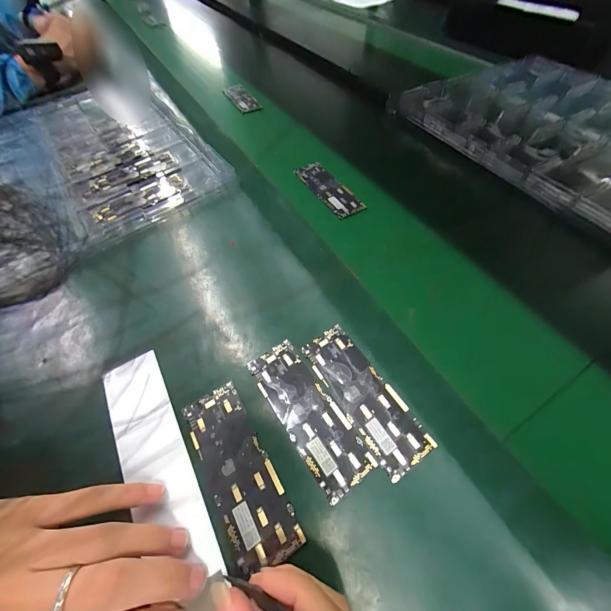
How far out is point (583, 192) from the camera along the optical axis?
1.117ft

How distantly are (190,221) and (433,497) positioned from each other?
15.69 inches

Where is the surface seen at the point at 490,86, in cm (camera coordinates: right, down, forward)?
(35.5, -42.1, 50.5)

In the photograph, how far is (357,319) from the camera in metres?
0.277

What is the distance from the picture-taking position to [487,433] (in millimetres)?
206

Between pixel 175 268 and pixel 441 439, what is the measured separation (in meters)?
0.377

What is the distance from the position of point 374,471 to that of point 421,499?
0.036 m

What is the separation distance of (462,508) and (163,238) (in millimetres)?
426

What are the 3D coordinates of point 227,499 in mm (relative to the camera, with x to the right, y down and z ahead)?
(-56, 138, 188)

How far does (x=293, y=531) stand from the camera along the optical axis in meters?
0.178

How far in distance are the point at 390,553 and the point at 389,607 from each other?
0.080 feet

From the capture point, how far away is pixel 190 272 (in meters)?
0.386

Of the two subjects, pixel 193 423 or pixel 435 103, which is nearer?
pixel 193 423

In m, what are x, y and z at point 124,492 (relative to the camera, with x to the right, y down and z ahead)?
(-0.122, 0.126, 0.178)

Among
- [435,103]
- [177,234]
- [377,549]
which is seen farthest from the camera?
[435,103]

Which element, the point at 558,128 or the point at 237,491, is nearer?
the point at 237,491

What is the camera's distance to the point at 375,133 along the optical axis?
0.629 m

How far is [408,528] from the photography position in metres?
0.181

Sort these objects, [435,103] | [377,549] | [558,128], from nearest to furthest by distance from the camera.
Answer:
1. [377,549]
2. [558,128]
3. [435,103]

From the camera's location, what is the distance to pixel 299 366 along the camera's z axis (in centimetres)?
23.9

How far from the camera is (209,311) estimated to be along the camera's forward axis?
0.401 metres

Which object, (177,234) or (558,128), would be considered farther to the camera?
(558,128)

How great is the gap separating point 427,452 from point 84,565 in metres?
0.220
